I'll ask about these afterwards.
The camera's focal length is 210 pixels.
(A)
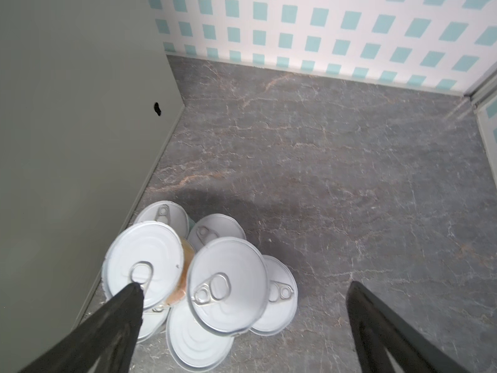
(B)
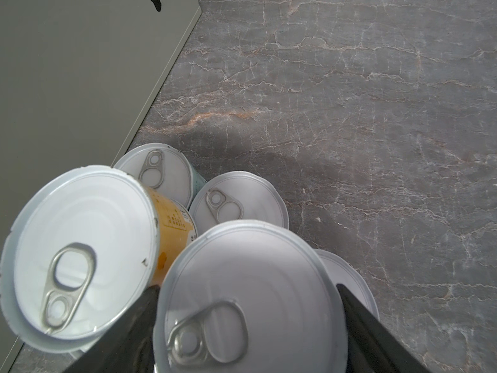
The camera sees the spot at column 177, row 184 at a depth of 17.0 cm.
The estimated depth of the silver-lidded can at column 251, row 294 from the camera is 8.8 cm.
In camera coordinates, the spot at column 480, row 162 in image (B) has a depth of 21.5 cm.
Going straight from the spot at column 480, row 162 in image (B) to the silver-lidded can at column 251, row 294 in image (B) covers 27.2 cm.
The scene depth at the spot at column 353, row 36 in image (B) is 26.6 cm.
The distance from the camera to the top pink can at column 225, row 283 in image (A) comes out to 18.8 cm.
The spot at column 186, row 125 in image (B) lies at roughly 25.2 cm from the camera.
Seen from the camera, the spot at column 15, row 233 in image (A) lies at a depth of 18.8 cm.
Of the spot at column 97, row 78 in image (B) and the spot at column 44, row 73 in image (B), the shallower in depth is the spot at column 44, row 73 in image (B).
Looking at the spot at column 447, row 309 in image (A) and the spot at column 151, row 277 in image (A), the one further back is the spot at column 447, row 309 in image (A).
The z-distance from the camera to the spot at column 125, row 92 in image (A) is 27.2 cm.
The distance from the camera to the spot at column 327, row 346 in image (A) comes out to 27.0 cm.
